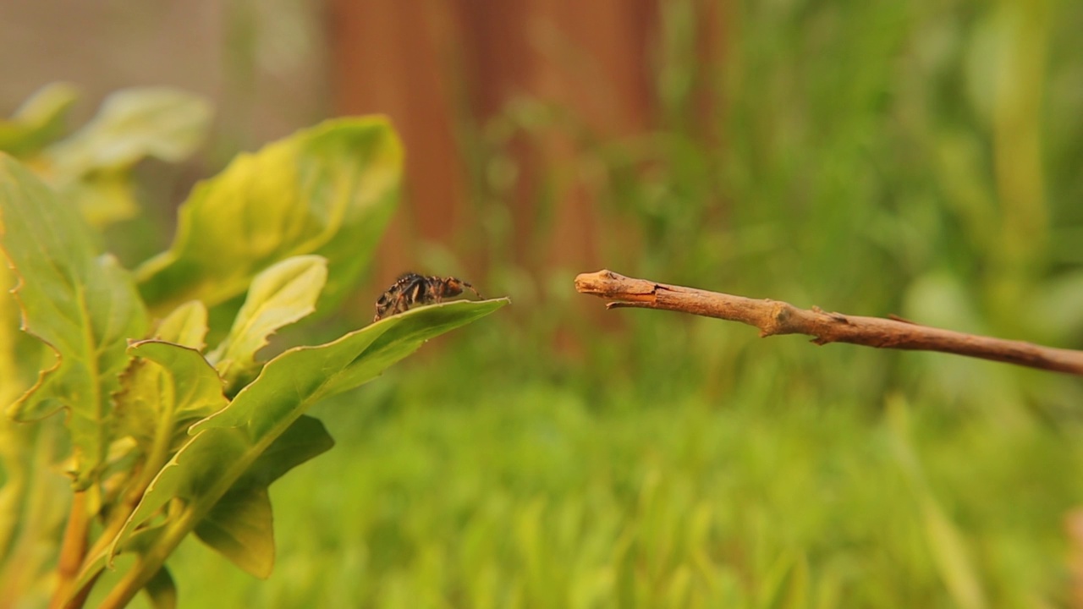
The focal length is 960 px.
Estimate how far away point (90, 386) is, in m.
0.075
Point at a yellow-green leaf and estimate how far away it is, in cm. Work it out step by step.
Pixel: (283, 215)
Edges: (140, 286), (399, 152)
Size in the image = sqrt((399 - 140)^2 + (286 - 152)^2) = 292 px
True size: about 3.0 cm
Distance from the camera = focal length * true size / size in the image = 960 * 3.0 / 292 = 9.9 cm
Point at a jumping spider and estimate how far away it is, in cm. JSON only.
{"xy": [418, 293], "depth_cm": 9.3}
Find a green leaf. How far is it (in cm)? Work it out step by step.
Pixel: (277, 412)
Edges: (115, 539), (505, 298)
Size in the image = sqrt((505 - 115)^2 + (539 - 298)^2) = 458 px
True size: about 3.3 cm
Distance from the camera = focal length * true size / size in the image = 960 * 3.3 / 458 = 6.9 cm
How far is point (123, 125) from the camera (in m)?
0.135
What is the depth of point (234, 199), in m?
0.097
